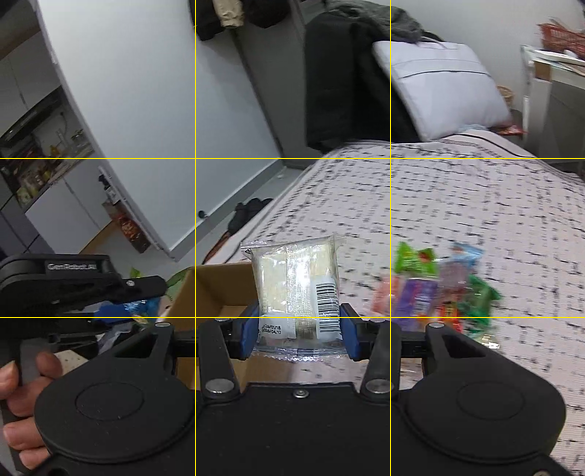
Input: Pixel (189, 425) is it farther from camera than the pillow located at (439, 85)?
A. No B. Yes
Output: A
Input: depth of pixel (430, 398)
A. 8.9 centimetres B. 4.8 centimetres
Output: B
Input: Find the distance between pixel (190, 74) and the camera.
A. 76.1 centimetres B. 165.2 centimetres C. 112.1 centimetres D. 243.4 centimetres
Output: C
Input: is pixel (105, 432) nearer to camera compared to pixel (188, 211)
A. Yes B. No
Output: A
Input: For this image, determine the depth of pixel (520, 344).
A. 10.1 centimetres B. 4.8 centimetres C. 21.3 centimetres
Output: C
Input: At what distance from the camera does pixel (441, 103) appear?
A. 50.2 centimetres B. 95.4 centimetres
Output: A
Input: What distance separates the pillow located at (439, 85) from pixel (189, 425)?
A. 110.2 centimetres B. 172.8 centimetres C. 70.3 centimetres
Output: C
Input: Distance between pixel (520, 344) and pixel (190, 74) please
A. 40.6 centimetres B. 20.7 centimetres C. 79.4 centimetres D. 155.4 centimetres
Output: D
